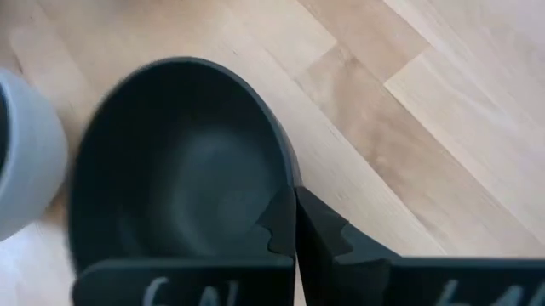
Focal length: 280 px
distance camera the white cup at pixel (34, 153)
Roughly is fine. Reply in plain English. Depth: 7 inches.
